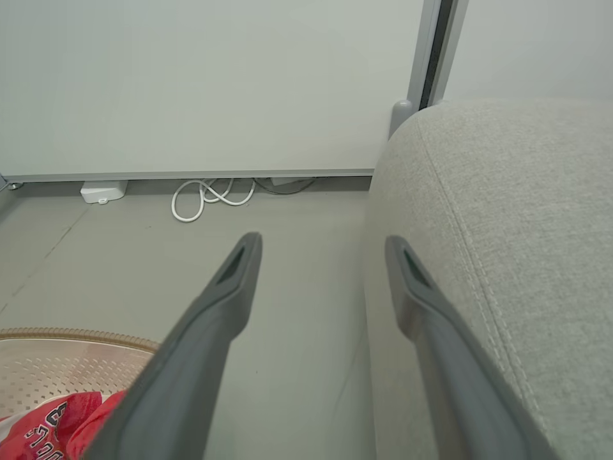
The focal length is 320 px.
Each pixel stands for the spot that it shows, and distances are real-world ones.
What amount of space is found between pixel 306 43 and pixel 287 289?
1.468 ft

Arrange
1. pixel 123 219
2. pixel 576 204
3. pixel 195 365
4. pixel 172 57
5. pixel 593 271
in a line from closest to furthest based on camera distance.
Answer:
pixel 195 365
pixel 593 271
pixel 576 204
pixel 172 57
pixel 123 219

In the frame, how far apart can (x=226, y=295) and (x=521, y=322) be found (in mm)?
153

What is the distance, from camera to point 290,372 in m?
0.479

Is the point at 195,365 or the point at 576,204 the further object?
the point at 576,204

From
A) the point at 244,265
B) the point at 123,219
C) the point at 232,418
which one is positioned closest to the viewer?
the point at 244,265

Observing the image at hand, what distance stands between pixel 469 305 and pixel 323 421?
343mm

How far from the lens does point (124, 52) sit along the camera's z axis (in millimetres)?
566

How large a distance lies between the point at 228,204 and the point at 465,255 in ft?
2.158

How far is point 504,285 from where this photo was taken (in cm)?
16.9

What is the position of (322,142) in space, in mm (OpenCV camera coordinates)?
(36, -193, 687)

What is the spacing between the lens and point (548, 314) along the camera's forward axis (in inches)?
5.83

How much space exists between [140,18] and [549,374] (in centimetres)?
70.1

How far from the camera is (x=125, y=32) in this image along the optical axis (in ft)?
1.785

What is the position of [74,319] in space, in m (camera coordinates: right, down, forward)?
(-0.408, 0.157, 0.562)

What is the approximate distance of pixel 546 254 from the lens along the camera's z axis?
6.65 inches

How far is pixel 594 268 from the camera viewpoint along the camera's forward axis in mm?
155

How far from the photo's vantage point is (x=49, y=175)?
2.497 feet

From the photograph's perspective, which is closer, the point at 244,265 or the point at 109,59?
the point at 244,265

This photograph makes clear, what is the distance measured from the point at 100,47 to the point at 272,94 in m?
0.314

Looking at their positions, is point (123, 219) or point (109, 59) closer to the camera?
point (109, 59)

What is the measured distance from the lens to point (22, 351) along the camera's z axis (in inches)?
14.91

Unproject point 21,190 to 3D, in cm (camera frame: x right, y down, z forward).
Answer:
(-76.4, -10.7, 85.0)
